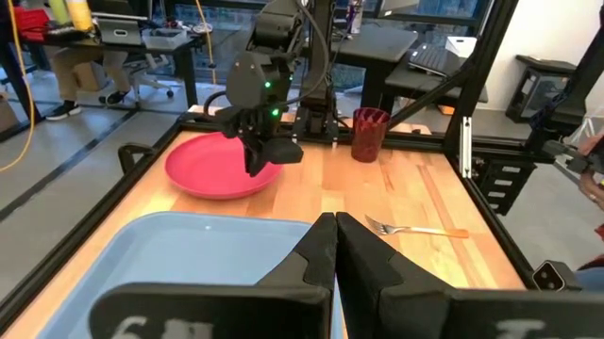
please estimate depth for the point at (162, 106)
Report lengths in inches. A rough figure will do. 114 inches
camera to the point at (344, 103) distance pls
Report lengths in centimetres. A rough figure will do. 262 centimetres
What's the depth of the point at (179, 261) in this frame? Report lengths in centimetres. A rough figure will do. 46 centimetres
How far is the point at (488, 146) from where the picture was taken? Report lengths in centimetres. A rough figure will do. 83 centimetres
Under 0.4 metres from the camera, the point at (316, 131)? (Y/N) N
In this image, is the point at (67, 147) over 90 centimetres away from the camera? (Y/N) Y
